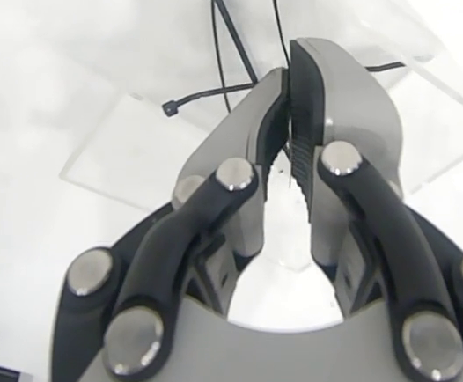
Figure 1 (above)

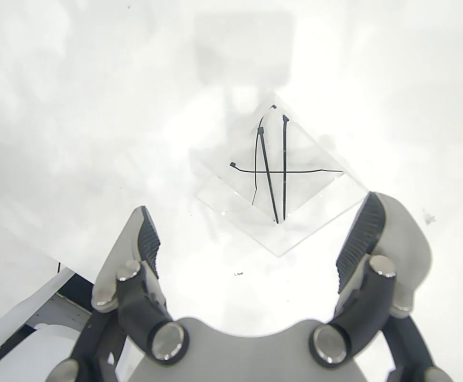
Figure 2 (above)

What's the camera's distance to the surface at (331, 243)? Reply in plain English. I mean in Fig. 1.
Approximately 9.4 cm.
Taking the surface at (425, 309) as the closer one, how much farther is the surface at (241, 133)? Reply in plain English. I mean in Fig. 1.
That's about 3.4 cm.
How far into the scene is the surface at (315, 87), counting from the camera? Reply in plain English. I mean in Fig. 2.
Roughly 14.8 cm.
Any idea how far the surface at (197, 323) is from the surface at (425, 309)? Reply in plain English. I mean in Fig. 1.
It's about 3.6 cm.
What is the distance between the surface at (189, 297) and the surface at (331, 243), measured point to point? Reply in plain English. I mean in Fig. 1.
~3.4 cm
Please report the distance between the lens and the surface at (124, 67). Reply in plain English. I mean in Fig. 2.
About 17.2 cm from the camera.
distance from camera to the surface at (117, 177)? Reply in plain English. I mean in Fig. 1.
About 19.3 cm.
